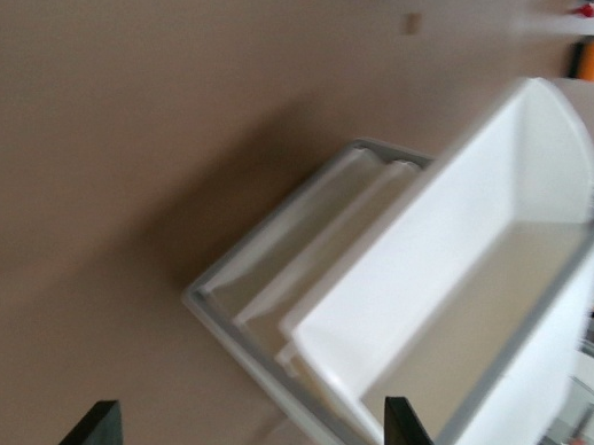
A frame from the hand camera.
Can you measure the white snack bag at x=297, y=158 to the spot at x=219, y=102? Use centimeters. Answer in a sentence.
I can't answer that: there isn't a white snack bag in the photo.
